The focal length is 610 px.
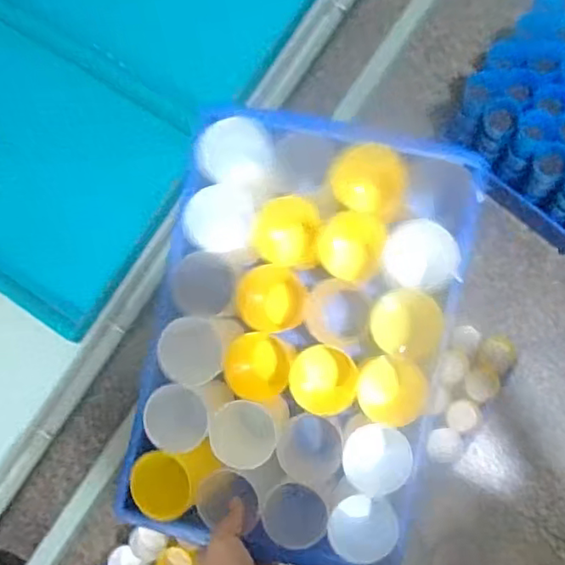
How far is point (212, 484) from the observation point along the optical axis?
566mm

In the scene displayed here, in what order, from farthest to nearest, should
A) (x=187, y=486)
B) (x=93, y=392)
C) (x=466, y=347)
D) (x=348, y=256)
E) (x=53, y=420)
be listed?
1. (x=93, y=392)
2. (x=466, y=347)
3. (x=53, y=420)
4. (x=348, y=256)
5. (x=187, y=486)

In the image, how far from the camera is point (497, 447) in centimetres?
120.0

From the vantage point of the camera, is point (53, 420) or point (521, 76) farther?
point (521, 76)

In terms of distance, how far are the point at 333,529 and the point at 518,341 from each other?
85.0 cm

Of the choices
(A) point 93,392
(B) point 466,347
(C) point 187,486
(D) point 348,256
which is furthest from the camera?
(A) point 93,392

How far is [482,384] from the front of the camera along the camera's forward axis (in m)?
1.08

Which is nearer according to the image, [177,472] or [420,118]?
[177,472]

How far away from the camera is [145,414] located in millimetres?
558

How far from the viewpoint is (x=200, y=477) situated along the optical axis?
56.0 centimetres

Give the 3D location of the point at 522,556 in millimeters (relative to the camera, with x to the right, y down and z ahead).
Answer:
(478, 548, 1158)

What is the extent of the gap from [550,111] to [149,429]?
0.90 m

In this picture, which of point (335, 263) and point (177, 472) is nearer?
point (177, 472)

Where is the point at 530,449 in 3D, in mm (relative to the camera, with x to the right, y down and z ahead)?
(510, 345, 1211)

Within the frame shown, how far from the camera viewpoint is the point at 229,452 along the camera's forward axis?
1.767 feet

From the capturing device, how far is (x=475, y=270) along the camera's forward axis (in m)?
1.26

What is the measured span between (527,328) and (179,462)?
3.023 ft

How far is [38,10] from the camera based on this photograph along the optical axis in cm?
83.4

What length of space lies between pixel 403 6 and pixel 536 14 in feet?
1.12

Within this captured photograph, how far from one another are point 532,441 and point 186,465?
2.979 feet

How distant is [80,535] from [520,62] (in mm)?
1249

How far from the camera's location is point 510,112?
1.10 m

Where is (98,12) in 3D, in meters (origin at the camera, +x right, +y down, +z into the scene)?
(-0.239, -0.348, 0.840)
